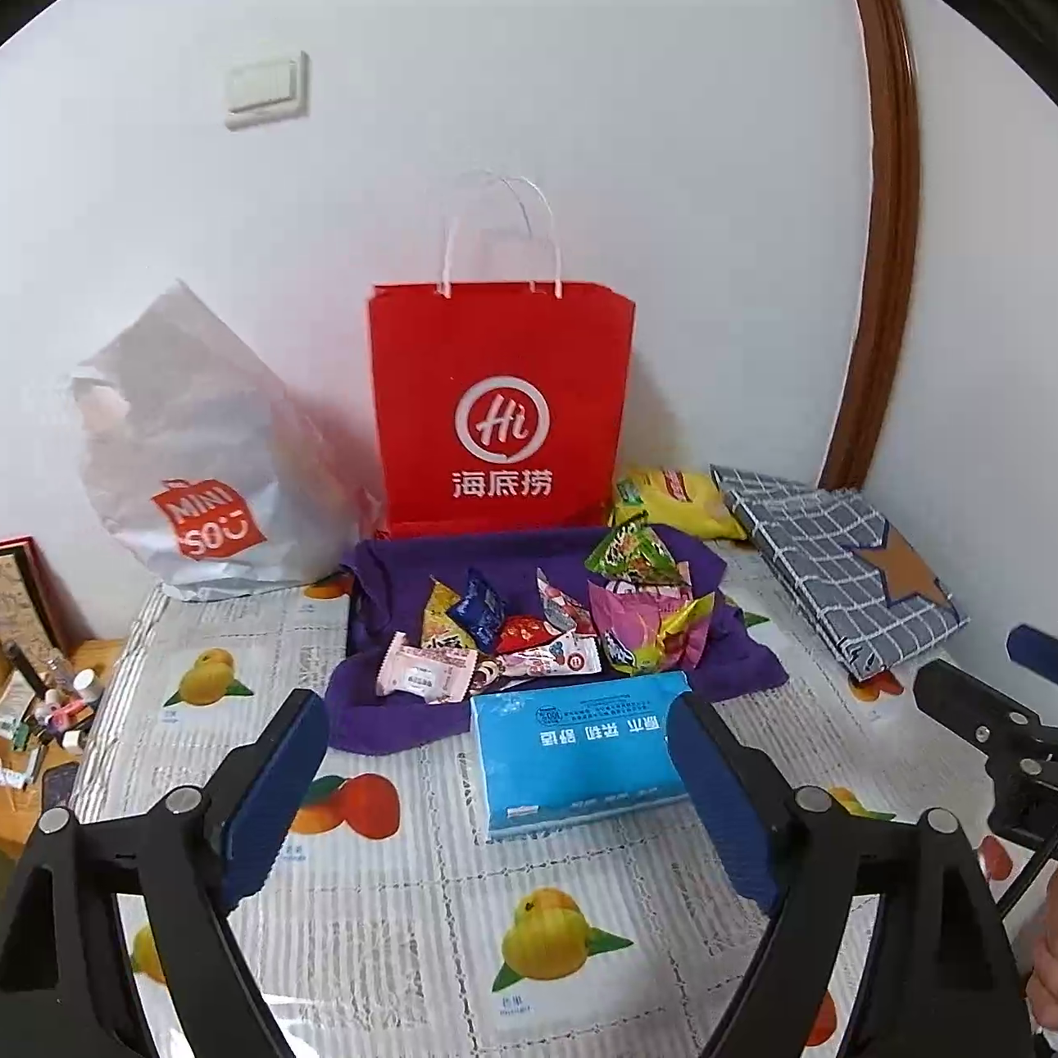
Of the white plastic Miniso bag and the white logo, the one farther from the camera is the white logo.
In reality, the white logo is 8.6 cm wide.
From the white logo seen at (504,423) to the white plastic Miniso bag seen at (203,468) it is 26.6 cm.
